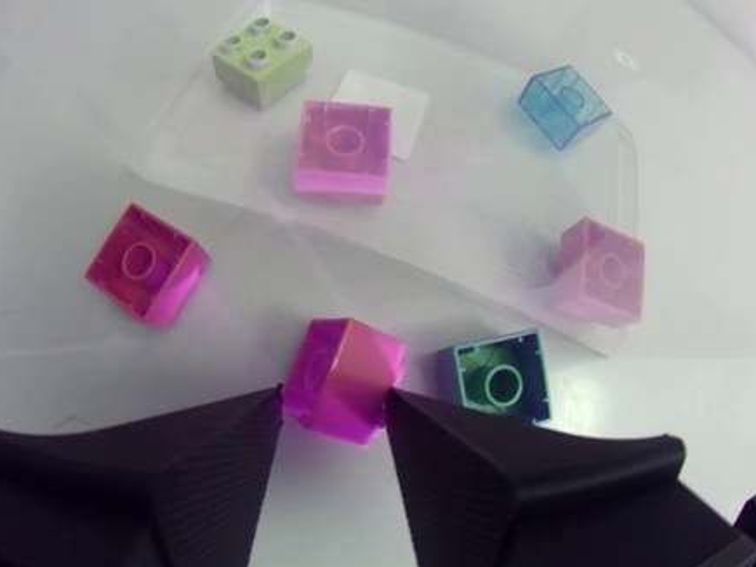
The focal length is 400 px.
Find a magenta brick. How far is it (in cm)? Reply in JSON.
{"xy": [344, 373], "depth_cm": 10.9}
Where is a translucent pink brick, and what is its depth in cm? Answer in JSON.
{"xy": [341, 148], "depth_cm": 12.9}
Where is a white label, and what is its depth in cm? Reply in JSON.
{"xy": [381, 91], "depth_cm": 16.1}
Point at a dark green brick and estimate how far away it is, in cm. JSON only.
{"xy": [504, 378], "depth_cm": 11.8}
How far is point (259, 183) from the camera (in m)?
0.15
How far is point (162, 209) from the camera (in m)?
0.15
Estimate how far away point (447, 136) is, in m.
0.16
